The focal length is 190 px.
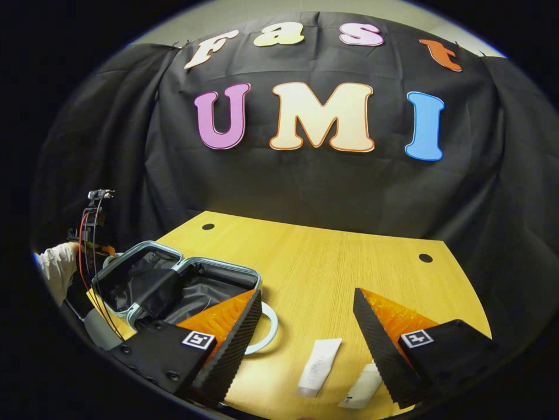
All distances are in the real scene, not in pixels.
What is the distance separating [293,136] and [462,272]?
804 millimetres

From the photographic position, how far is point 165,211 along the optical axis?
99.3cm

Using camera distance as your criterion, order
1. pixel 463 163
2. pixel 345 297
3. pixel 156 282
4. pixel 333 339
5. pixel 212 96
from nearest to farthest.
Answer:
pixel 333 339
pixel 156 282
pixel 345 297
pixel 463 163
pixel 212 96

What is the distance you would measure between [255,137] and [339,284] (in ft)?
2.081

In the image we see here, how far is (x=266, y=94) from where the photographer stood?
59.4 cm

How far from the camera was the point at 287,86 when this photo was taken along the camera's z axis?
0.560m

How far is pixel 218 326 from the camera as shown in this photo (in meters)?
0.089

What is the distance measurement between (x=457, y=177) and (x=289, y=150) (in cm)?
68.4

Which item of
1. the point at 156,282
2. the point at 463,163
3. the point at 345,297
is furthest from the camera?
the point at 463,163

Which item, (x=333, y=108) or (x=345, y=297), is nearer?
(x=345, y=297)

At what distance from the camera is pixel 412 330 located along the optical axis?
0.063 meters

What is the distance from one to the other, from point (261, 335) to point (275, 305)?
9.5 cm

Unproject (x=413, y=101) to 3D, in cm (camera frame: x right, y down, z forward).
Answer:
(45.9, -45.8, 43.6)

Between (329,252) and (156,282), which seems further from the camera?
(329,252)

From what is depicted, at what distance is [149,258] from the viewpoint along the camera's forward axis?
0.452m

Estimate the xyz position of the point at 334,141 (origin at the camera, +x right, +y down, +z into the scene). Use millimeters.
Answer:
(184, -274, 597)

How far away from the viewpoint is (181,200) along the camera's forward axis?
92.9 cm

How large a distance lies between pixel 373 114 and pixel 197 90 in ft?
2.589

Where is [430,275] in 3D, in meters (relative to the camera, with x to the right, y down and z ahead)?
(0.430, 0.217, 0.380)

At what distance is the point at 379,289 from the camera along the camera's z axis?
38.2 cm

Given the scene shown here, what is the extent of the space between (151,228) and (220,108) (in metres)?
0.821

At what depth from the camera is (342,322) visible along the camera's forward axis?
30.7 cm

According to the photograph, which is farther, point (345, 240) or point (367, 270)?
point (345, 240)
